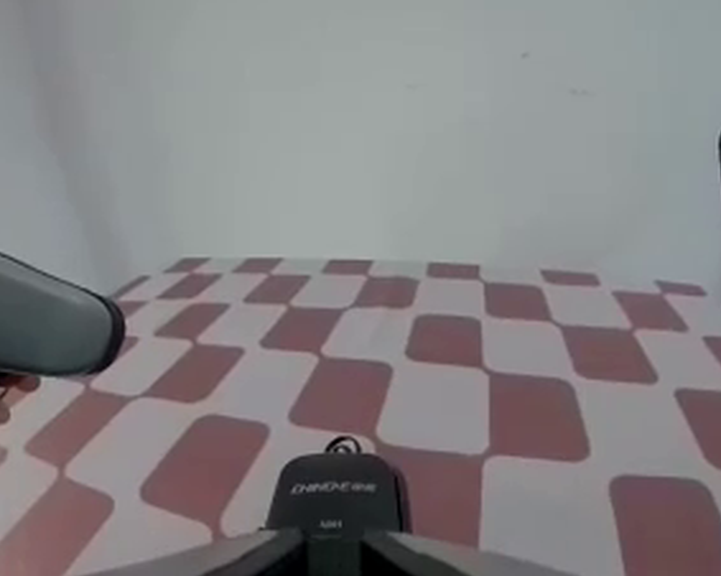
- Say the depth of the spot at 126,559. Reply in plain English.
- Estimated at 15.3cm.
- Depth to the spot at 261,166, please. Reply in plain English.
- 107.6cm.
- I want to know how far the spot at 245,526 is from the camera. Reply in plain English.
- Roughly 17.7cm.
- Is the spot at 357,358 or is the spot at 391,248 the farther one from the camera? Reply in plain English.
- It would be the spot at 391,248.
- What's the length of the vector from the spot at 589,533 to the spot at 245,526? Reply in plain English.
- Around 18.2cm.
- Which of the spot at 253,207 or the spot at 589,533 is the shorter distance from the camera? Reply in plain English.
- Looks like the spot at 589,533.
